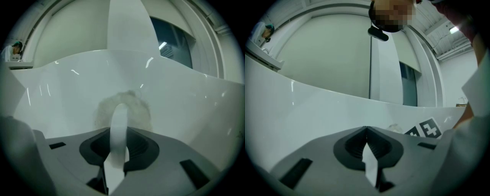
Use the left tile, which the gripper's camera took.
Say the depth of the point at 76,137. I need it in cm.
5.2
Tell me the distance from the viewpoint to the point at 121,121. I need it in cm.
9.9
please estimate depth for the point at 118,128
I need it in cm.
9.2
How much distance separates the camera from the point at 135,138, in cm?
7.2
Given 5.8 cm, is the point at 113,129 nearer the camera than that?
no
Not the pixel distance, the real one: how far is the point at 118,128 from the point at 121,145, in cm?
2.9
